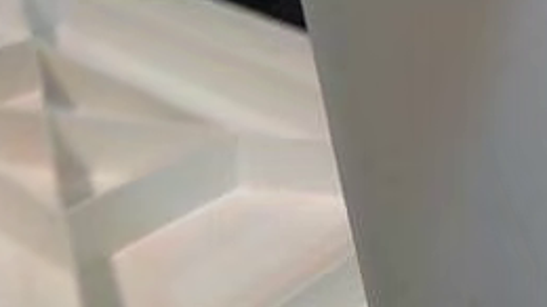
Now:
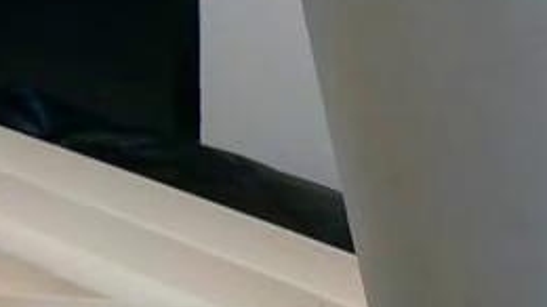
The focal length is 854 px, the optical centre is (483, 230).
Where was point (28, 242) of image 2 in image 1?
[139, 72]
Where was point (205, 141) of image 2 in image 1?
out of view
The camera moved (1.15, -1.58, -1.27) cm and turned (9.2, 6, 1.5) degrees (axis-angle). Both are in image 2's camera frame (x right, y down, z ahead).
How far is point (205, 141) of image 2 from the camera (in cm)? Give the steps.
Same point in image 1: out of view, so can't triangulate
Depth ≈ 84.2 cm
